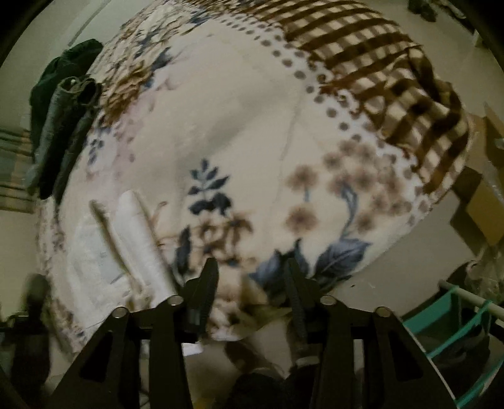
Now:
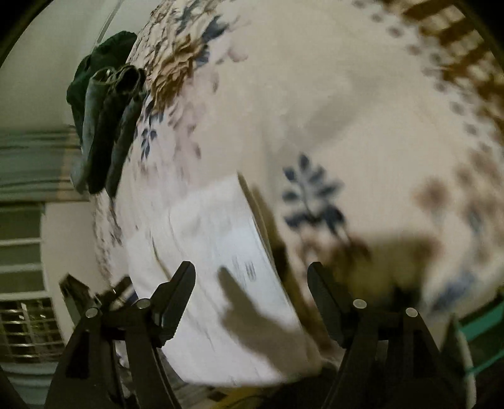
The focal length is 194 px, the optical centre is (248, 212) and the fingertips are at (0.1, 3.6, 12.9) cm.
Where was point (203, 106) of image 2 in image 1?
[141, 123]
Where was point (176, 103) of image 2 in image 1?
[122, 119]
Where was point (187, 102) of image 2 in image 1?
[130, 119]
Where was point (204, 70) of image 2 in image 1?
[147, 94]
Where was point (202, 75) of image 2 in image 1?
[144, 98]
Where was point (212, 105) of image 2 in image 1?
[147, 122]
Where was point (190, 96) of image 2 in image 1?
[132, 114]
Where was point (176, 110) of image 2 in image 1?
[121, 125]
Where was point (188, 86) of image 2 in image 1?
[133, 106]
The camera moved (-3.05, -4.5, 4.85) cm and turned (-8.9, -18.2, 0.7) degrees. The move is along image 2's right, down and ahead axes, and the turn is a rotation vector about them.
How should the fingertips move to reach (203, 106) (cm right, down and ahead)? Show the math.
Match in image 1: (141, 123)
Lens distortion: too large to triangulate
Estimated depth ≈ 20.6 cm
Right of the camera ≈ -5.4 cm
Down from the camera ≈ -12.9 cm
Offset = (right, down, depth) - fingertips = (-5.4, -12.9, 20.6) - (0.1, 3.6, 12.9) = (-5.5, -16.5, 7.7) cm
Would closing now pinch that exact spot? no
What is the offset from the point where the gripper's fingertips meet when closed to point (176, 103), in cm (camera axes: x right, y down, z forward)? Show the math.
Match in image 1: (122, 119)
Lens distortion: too large to triangulate
Estimated depth ≈ 24.3 cm
Right of the camera ≈ -10.7 cm
Down from the camera ≈ -16.3 cm
Offset = (right, down, depth) - fingertips = (-10.7, -16.3, 24.3) - (0.1, 3.6, 12.9) = (-10.8, -19.9, 11.4) cm
Would closing now pinch that exact spot? no
